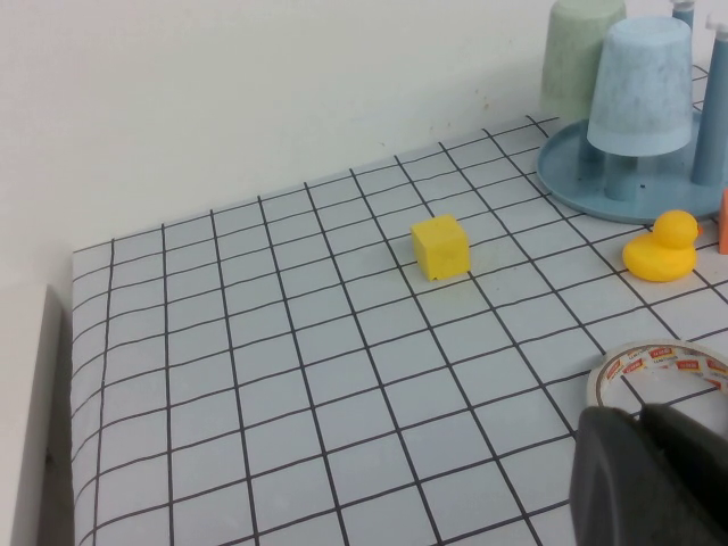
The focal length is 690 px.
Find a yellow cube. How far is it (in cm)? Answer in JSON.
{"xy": [438, 238], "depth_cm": 53.3}
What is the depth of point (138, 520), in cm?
41.7
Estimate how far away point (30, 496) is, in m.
0.488
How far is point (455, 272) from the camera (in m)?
0.549
